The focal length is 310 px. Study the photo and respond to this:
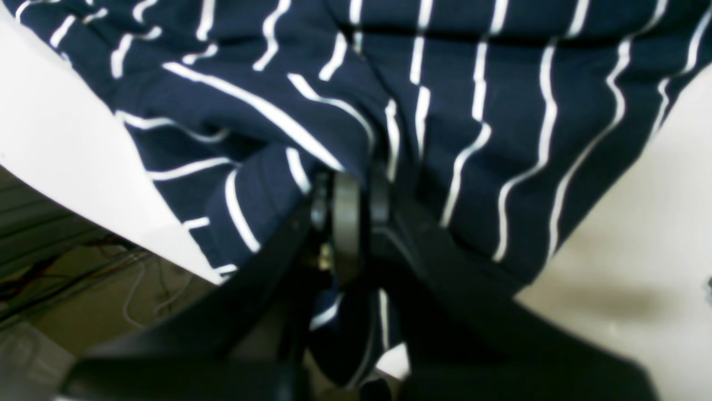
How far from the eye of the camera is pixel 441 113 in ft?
0.43

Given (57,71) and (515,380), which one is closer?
(515,380)

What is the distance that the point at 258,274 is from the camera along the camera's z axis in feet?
0.22

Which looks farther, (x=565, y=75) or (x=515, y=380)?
(x=565, y=75)

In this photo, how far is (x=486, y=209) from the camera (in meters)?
0.14

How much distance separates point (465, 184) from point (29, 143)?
0.759 feet

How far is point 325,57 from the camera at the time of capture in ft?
0.43

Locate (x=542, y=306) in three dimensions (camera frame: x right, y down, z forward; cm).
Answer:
(10.4, 5.9, 17.0)

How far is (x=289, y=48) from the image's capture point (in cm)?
13.4

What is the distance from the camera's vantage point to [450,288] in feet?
0.20

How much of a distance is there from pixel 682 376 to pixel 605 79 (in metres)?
0.18

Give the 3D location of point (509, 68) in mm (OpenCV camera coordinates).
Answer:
(65, -56, 129)

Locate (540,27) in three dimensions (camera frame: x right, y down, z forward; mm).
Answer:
(74, -69, 121)

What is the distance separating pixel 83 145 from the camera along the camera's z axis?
163 mm

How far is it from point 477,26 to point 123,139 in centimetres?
18.1

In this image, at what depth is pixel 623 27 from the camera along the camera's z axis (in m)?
0.12

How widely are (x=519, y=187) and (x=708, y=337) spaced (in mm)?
158

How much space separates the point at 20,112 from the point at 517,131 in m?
0.25

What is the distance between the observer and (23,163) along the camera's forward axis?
0.17m

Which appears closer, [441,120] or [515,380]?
[515,380]

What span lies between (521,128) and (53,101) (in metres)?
0.23
